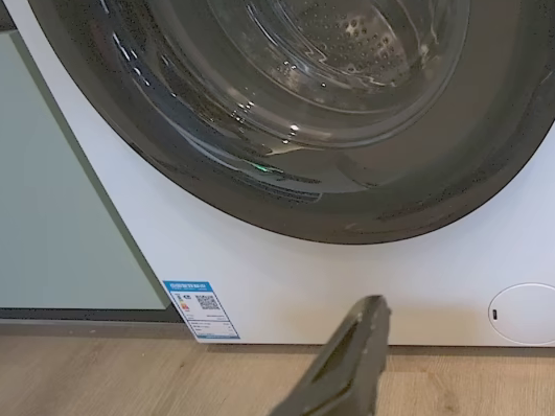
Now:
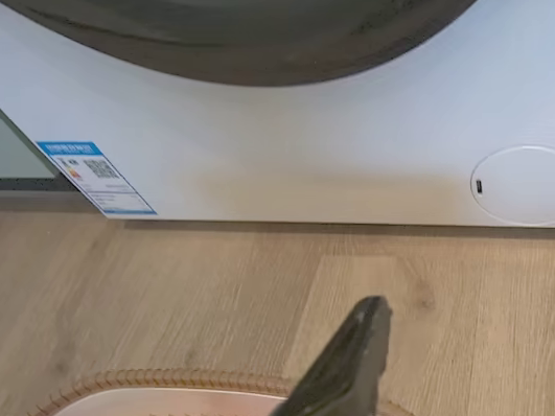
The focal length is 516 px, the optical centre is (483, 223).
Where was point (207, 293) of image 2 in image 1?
[274, 402]
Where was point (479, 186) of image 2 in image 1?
[494, 314]
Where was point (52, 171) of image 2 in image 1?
[165, 304]
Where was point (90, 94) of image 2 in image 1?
[219, 246]
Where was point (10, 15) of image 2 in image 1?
[182, 193]
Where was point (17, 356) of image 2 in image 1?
out of view
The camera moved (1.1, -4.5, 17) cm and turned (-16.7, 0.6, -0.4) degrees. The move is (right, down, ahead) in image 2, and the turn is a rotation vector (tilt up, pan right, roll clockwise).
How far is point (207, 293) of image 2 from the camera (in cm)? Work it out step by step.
In image 1: (274, 402)
Lens distortion: small
With the camera's turn undone = (274, 402) rotated by (16.7, -0.6, 0.4) degrees = (279, 244)
Parallax in x = 279 - 207 = 72 px
Pixels from centre = 279 - 483 = -204 px
Depth = (focal length * move right - pixels from centre * move ahead) / parallax = (516 * 1.1 - (-204) * 17) / 72 = (567.6 - (-3468)) / 72 = 4035.6 / 72 = 56.0 cm
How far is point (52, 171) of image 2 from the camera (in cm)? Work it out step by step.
In image 1: (165, 304)
Lens distortion: too large to triangulate
Depth ≈ 55.9 cm
